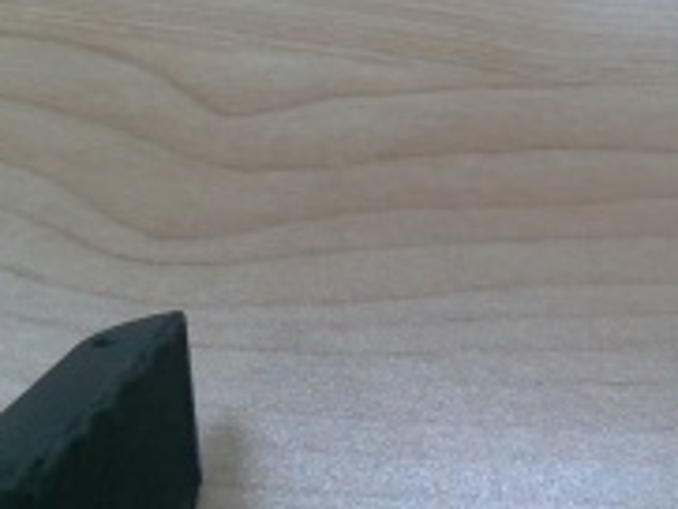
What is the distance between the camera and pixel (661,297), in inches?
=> 4 inches
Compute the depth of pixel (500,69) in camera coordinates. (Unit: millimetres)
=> 138 millimetres
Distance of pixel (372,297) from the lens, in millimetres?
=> 117 millimetres
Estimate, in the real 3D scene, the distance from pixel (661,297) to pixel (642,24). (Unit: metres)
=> 0.06 metres
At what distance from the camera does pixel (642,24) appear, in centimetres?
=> 14 centimetres
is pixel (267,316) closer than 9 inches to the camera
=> Yes
